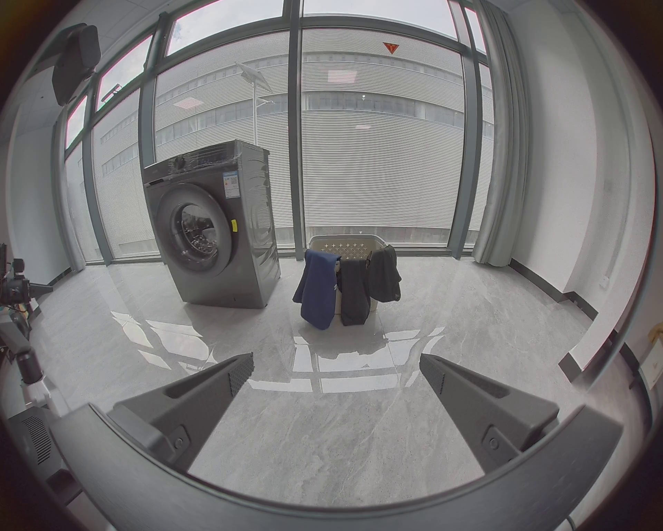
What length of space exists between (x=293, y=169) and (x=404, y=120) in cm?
97.4

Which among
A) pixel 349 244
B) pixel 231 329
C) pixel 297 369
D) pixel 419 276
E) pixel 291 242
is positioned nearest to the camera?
pixel 297 369

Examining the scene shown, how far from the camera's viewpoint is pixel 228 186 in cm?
63.9

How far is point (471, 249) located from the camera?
160.0cm

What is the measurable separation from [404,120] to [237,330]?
184.8 centimetres

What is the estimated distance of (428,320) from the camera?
33.43 inches

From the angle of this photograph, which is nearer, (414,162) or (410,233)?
(414,162)

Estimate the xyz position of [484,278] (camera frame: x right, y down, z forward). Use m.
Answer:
(1.261, 0.107, 1.209)

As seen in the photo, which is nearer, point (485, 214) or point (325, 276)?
point (325, 276)

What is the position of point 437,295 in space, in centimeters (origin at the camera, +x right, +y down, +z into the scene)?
(67.7, 19.3, 104.2)

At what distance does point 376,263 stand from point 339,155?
3.328 ft

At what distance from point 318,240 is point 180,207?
72.4 cm

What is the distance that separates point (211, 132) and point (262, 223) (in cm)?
109.0

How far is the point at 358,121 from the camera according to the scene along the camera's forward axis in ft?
3.781

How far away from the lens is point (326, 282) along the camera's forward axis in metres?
0.748

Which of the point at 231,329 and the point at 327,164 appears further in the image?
the point at 327,164

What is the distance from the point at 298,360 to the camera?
0.671 m

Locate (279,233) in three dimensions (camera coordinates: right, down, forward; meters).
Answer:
(-0.464, -0.276, 1.535)

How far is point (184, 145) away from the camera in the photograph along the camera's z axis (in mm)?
1108

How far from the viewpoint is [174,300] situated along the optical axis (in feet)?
3.208

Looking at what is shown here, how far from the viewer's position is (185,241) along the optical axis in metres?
0.808

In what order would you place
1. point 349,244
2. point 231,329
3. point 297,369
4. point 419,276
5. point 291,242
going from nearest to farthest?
point 297,369 → point 231,329 → point 349,244 → point 419,276 → point 291,242

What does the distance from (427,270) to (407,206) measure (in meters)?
0.584
